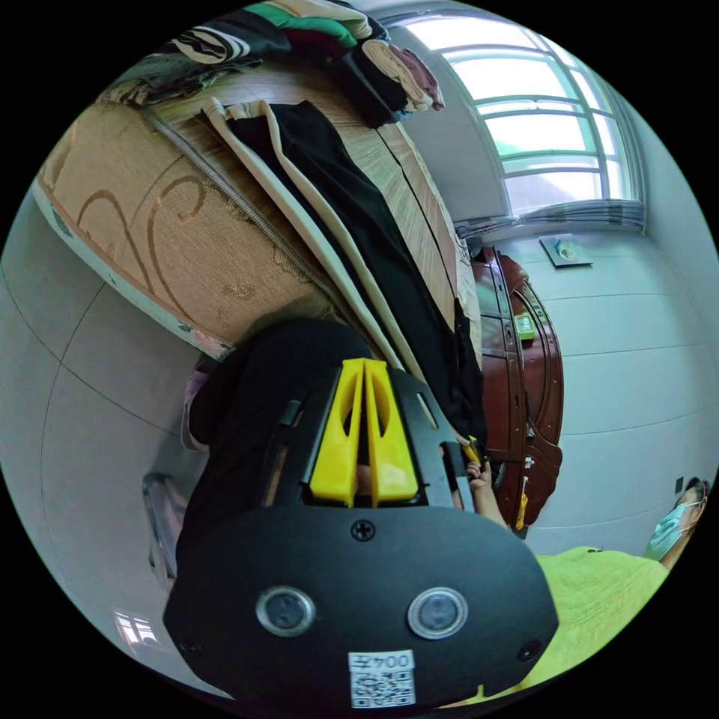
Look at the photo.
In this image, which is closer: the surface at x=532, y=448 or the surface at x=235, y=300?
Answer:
The surface at x=235, y=300
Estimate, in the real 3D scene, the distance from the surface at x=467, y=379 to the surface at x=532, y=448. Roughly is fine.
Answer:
Roughly 91 centimetres
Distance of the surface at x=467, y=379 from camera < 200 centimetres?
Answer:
Yes
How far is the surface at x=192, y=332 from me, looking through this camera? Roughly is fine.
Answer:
Roughly 30 centimetres
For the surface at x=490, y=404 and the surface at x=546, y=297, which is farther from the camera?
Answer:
The surface at x=546, y=297
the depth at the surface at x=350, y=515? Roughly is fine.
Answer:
Roughly 5 centimetres
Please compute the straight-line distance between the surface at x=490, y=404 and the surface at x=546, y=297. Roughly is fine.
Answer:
Roughly 156 centimetres
